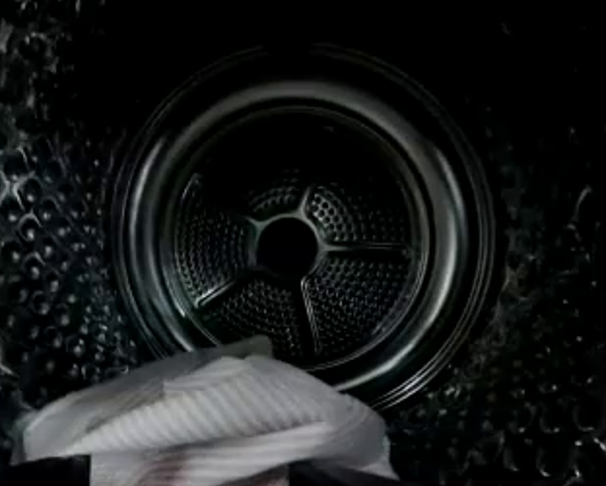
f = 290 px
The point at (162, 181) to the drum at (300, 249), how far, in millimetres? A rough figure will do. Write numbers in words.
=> two hundred thirty-four millimetres
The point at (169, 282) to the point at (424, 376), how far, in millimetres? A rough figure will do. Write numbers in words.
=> four hundred twenty-two millimetres
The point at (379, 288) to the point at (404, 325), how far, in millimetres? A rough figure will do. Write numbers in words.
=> sixty-six millimetres
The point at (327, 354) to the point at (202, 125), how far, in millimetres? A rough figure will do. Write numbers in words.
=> three hundred ninety-nine millimetres
